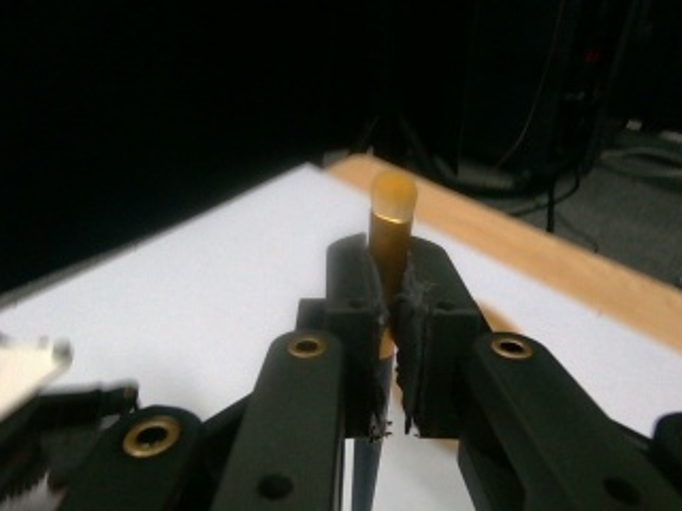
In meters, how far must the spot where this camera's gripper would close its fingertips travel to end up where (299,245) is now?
0.389

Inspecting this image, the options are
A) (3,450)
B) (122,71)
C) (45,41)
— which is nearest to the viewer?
(3,450)

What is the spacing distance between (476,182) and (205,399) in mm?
1482

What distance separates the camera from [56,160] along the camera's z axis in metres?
0.915

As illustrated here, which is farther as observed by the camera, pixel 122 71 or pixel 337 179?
pixel 122 71

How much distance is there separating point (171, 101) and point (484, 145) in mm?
1059

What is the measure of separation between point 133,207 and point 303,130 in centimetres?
56.8

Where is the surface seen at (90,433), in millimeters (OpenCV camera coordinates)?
(-121, 86, 221)

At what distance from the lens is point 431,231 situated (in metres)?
0.507

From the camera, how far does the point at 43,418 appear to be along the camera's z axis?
0.687 ft

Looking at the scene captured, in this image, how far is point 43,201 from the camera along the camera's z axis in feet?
3.039

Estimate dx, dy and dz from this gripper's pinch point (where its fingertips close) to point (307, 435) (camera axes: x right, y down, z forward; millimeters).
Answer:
(-11, 14, -59)

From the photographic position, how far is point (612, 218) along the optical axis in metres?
1.497

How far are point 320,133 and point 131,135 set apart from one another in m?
0.616

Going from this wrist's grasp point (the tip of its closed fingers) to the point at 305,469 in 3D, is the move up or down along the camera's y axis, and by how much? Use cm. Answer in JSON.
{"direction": "down", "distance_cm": 1.6}

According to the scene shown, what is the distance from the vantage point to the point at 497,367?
65mm

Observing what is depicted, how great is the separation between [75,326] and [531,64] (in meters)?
1.409

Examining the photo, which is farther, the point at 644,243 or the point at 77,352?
the point at 644,243

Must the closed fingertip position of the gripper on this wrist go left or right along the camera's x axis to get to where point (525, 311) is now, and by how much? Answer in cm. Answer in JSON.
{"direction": "right", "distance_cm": 15.2}

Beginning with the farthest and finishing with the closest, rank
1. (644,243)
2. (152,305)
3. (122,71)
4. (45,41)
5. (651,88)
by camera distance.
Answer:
(651,88)
(644,243)
(122,71)
(45,41)
(152,305)

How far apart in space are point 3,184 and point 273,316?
0.747 m

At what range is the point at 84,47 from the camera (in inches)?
34.62

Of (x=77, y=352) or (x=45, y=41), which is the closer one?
(x=77, y=352)

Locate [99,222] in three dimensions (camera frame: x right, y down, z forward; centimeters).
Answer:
(-54.5, -7.5, 103.4)

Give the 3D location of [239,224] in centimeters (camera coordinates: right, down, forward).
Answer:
(-11.7, -3.6, 53.6)

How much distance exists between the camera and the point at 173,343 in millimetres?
402

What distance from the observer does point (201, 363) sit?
1.260 feet
